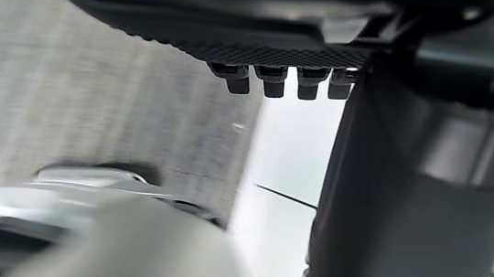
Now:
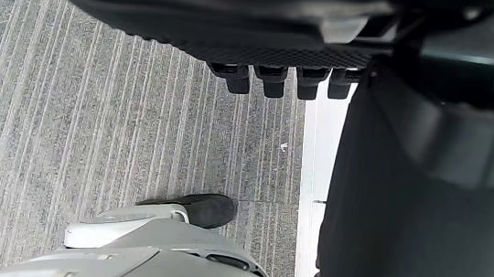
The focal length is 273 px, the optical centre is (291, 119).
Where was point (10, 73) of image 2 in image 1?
out of view
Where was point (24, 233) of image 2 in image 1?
out of view
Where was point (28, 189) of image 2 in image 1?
out of view
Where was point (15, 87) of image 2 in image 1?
out of view
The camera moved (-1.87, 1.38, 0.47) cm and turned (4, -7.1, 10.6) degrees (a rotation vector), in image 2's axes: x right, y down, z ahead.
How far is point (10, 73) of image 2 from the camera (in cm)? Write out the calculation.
Match in image 1: out of view, so can't triangulate
Estimated depth ≈ 54.7 cm
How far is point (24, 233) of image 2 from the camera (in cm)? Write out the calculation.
Match in image 1: out of view, so can't triangulate
Estimated depth ≈ 50.6 cm
